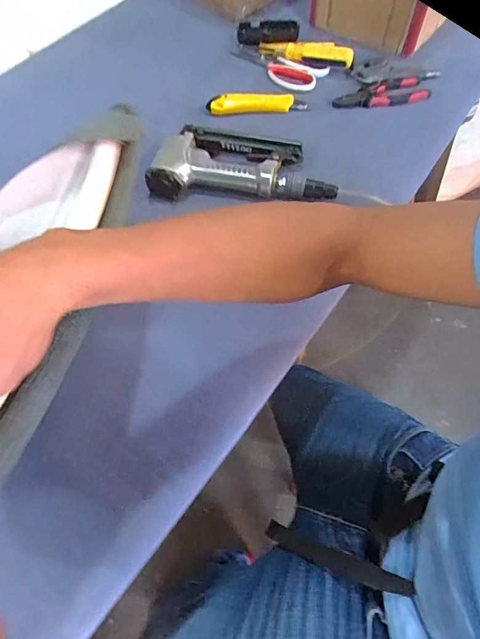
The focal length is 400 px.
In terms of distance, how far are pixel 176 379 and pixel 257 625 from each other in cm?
33.9

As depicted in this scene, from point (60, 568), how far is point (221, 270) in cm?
30.3

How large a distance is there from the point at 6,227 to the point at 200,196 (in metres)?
0.308

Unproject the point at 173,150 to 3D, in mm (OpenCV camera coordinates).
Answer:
(-90, -228, 537)

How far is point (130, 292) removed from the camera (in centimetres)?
25.1

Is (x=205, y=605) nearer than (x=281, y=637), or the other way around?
(x=281, y=637)

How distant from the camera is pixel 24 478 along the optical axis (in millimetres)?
358

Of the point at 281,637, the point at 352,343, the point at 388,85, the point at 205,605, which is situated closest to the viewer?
the point at 281,637

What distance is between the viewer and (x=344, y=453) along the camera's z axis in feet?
1.961

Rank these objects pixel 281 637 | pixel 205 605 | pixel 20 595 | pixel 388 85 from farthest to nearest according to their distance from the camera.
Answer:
1. pixel 388 85
2. pixel 205 605
3. pixel 281 637
4. pixel 20 595

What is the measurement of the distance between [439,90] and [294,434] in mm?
610

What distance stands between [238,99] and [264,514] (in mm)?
964

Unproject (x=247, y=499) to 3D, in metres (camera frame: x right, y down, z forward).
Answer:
(0.019, 0.477, 1.060)

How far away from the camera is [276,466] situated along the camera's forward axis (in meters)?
1.089

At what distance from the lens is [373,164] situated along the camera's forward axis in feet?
2.030

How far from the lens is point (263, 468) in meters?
1.084

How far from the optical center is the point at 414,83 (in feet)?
2.047

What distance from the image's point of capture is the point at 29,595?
13.38 inches

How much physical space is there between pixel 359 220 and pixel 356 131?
0.370 metres

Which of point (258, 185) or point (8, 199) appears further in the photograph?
point (258, 185)

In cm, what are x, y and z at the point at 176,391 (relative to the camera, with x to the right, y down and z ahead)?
(-6.7, 7.7, 42.8)

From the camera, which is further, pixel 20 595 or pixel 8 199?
pixel 20 595

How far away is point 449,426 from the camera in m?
1.106
